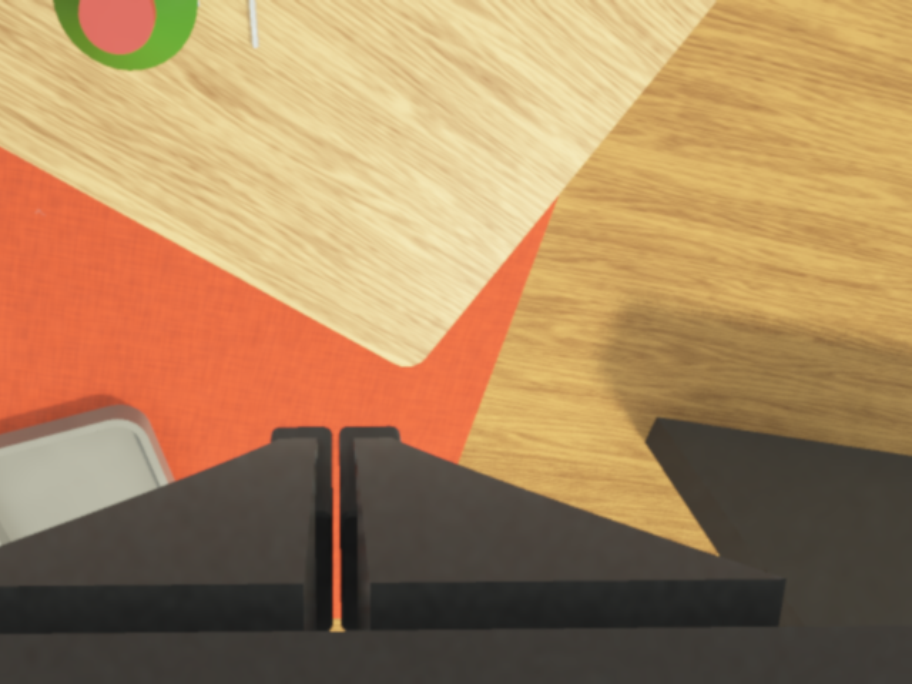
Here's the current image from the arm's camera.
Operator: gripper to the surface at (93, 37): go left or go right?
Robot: left
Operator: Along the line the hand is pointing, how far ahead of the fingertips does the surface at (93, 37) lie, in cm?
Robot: 28.1cm
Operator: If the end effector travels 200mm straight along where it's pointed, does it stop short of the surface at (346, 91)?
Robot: yes
